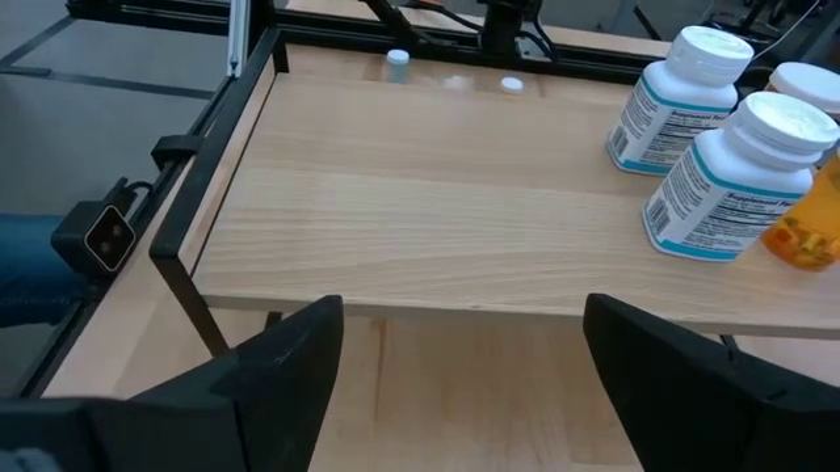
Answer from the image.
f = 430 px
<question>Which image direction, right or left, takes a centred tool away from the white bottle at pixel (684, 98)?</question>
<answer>left</answer>
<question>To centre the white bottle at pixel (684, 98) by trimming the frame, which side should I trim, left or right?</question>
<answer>left</answer>
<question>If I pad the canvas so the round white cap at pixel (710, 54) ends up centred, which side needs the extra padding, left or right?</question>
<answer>right</answer>
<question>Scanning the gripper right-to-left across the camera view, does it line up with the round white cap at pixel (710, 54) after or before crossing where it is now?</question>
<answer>before</answer>
